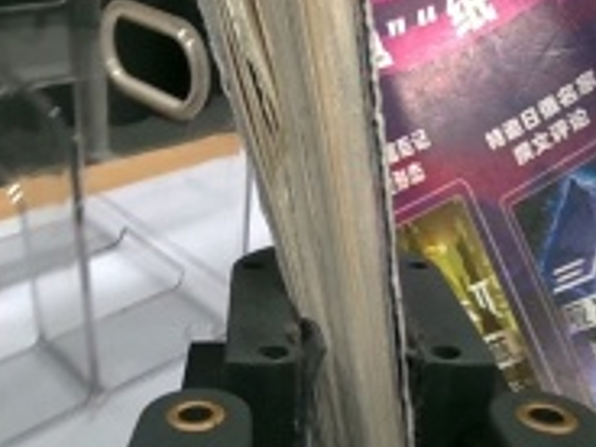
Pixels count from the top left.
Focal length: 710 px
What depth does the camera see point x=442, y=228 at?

200 mm

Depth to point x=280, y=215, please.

92 mm

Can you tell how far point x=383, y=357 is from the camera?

85 mm

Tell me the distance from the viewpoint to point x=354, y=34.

84 mm

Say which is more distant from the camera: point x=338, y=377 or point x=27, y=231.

point x=27, y=231

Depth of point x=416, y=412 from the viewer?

83 mm

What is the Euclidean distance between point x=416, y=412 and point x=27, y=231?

314 mm

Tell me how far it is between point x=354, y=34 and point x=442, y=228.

123 mm

